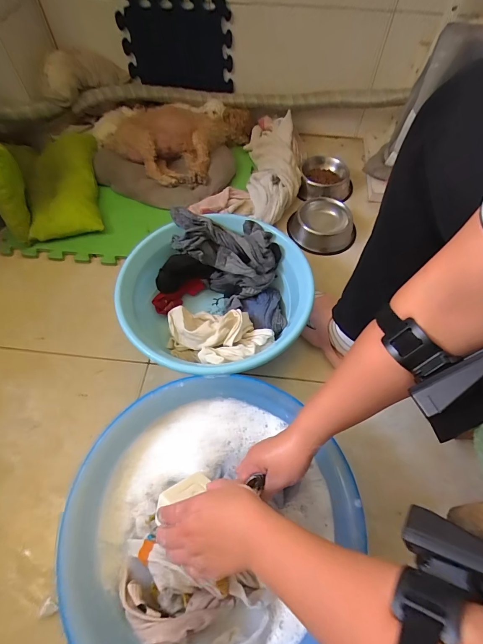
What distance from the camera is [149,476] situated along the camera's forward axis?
0.455 metres

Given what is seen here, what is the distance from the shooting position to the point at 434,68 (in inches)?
26.26

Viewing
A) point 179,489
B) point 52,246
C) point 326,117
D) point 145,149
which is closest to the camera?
point 179,489

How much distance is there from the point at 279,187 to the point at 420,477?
2.246 feet

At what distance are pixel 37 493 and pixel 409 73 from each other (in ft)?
4.215

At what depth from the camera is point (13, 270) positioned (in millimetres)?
756

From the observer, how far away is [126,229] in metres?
0.799

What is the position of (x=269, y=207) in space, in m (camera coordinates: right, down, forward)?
(0.068, -0.281, 0.785)

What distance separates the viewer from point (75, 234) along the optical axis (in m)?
0.780

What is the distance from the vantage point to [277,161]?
0.870 meters

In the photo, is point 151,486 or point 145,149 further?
point 145,149

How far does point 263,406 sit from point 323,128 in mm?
939

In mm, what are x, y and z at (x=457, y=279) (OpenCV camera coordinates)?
(181, -36, 268)

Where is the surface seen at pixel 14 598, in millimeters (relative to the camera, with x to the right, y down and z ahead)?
(-319, 390, 451)

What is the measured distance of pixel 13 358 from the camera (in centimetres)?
63.6

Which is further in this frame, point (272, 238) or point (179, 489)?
point (272, 238)

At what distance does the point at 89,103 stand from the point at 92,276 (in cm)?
56.5

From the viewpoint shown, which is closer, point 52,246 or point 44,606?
point 44,606

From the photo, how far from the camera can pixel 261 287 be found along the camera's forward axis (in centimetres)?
64.7

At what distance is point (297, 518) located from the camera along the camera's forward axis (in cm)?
43.4

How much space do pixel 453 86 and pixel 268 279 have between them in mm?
385

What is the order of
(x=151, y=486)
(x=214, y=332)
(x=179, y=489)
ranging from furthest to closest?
(x=214, y=332) → (x=151, y=486) → (x=179, y=489)

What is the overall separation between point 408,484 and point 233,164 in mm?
915
